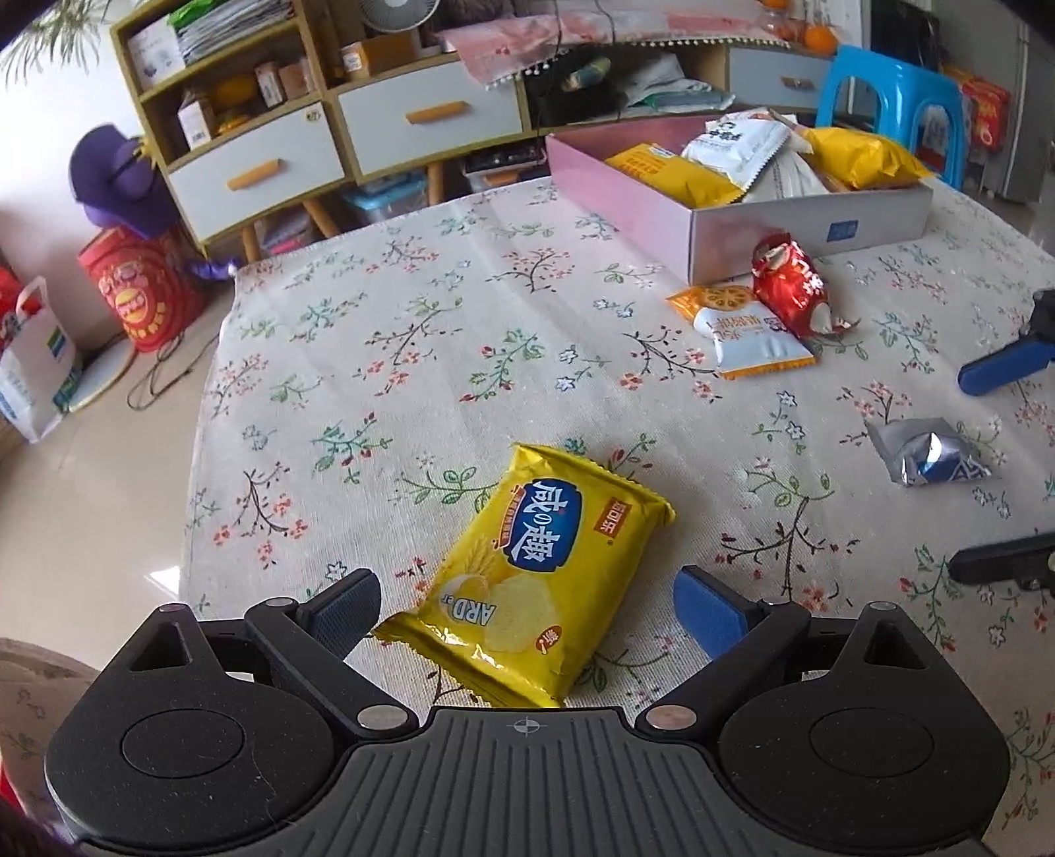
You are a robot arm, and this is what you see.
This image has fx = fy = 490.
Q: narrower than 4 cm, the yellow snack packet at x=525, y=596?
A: No.
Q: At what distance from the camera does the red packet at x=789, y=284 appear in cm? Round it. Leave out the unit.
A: 21
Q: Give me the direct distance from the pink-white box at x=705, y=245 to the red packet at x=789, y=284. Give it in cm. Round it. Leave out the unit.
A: 5
